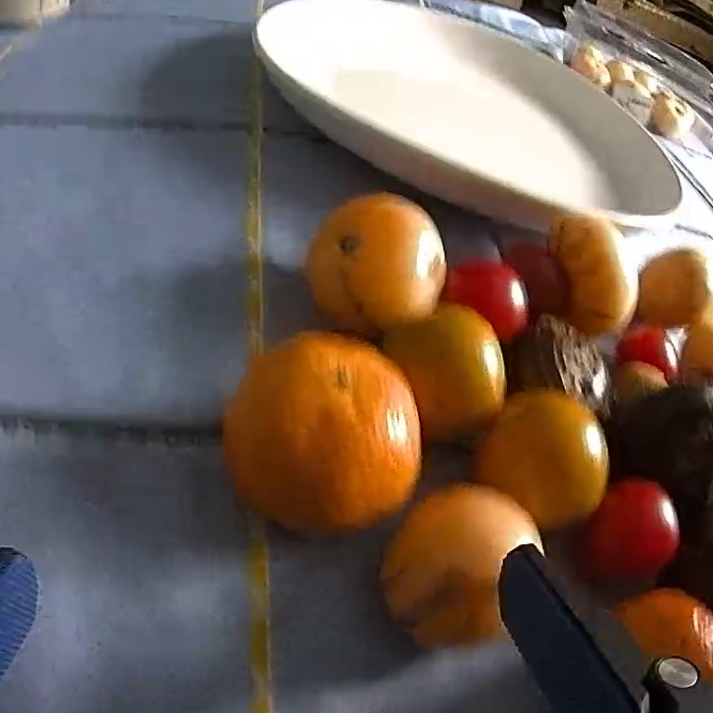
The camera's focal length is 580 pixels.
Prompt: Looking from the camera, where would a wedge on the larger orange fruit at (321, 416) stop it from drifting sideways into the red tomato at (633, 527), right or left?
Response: right

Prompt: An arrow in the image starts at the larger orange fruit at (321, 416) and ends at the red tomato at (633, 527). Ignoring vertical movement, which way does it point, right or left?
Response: right

